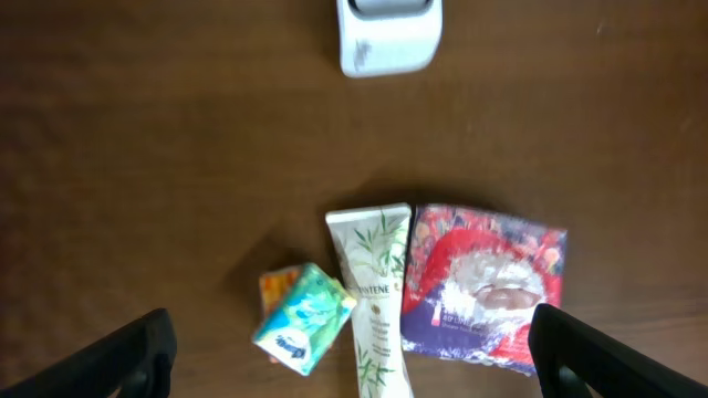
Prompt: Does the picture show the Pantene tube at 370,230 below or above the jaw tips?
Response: The Pantene tube at 370,230 appears above the jaw tips in the picture.

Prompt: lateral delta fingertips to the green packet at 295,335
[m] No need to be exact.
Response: My estimate is 0.05 m left.

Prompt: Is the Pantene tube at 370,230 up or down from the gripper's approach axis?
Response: Go down.

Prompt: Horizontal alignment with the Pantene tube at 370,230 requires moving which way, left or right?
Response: Hmm, right.

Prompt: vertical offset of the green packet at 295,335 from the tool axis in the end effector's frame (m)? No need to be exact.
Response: Moving 0.15 m down aligns it.

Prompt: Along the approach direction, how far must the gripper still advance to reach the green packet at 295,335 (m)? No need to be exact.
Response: It's 0.14 m.

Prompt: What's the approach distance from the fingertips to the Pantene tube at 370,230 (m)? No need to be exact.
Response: Still 0.21 m.

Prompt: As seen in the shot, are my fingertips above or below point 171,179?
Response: In the shot, the fingertips are below point 171,179.

